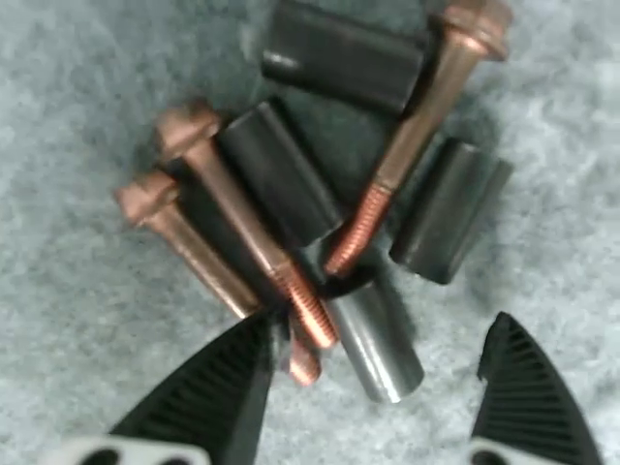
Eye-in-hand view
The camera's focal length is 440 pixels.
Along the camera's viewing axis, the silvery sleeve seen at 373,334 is 12 cm out.
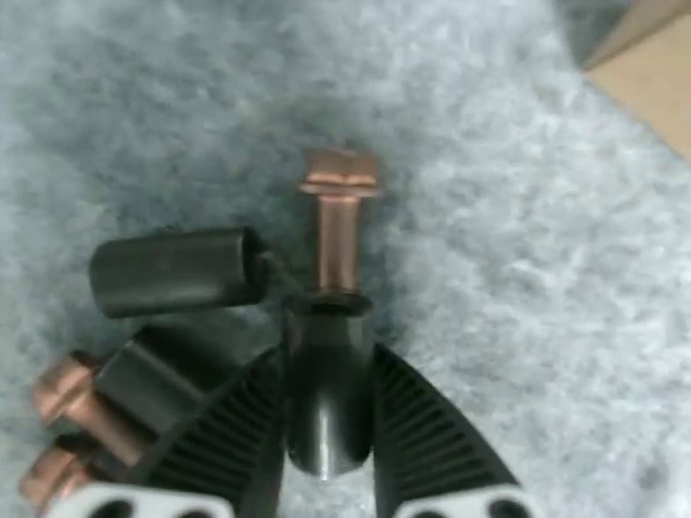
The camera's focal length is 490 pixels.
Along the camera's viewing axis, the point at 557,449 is 12 cm out.
